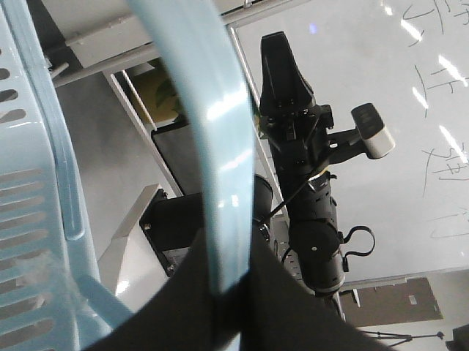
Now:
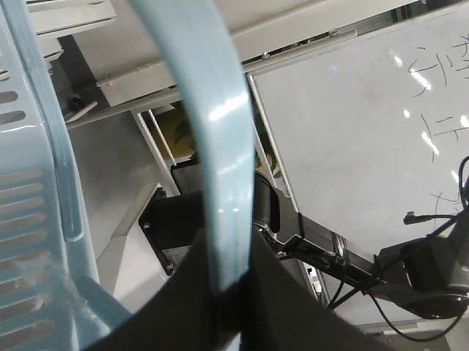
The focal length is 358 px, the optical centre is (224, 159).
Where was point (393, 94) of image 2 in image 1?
[386, 44]
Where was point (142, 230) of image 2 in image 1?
moved
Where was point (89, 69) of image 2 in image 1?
[57, 27]
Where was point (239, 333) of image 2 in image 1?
moved
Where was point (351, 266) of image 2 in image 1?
moved
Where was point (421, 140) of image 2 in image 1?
[412, 95]
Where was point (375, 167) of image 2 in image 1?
hidden
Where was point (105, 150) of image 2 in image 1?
[82, 115]
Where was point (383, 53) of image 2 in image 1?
out of view
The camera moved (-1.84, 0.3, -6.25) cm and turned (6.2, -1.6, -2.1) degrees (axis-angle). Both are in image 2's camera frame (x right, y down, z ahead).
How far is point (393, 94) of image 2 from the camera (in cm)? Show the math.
In image 1: (386, 44)
Lens distortion: small
With the camera's turn undone = (386, 44) rotated by (-6.2, 1.6, 2.1) degrees = (397, 90)
Shift in x = 397 - 393 = 4 px, too small to triangulate
Depth by eye ≈ 102.4 cm
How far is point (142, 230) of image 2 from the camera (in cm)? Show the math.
In image 1: it moved, so can't triangulate
Depth by eye ≈ 46.6 cm
